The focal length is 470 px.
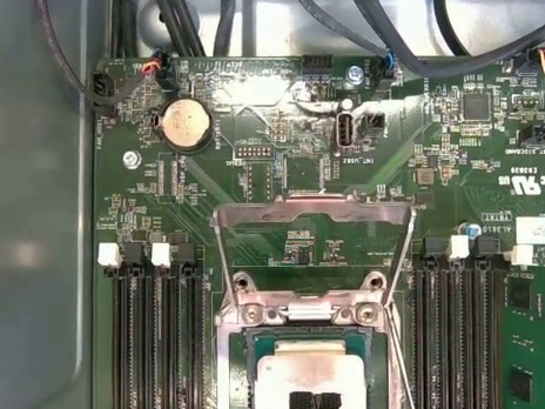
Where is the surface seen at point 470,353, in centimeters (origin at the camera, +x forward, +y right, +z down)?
(18.3, 8.1, 6.1)

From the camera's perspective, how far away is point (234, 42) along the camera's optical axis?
219 millimetres

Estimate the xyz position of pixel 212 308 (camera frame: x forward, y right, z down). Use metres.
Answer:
(0.191, -0.025, 0.043)

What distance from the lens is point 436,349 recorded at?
18.5 cm

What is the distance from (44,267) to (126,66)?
9.2 centimetres

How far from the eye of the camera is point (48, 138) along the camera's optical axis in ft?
0.556

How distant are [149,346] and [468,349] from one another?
0.427 ft

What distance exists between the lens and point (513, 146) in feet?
0.640

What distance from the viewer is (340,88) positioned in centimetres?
20.1

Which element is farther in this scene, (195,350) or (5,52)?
(195,350)

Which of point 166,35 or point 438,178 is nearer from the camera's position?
point 438,178

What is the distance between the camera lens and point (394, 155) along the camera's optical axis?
196 millimetres

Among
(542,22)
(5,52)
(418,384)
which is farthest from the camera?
(542,22)

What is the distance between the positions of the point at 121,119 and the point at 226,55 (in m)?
0.055

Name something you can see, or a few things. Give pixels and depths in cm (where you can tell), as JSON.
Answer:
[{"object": "cpu cover", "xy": [311, 209]}, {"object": "coin battery", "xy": [183, 123], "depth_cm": 19.5}]

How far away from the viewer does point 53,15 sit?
0.174 m

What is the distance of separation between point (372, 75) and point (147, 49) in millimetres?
104

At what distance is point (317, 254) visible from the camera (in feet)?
0.633
